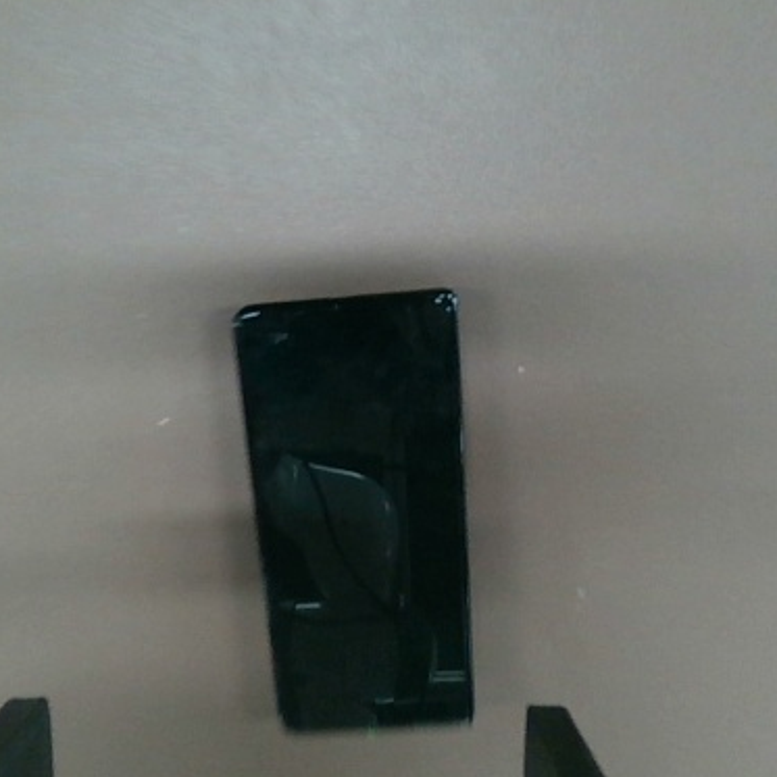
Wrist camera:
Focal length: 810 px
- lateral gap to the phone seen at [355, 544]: 1.4 cm right
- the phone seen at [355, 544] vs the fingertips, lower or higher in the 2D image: higher
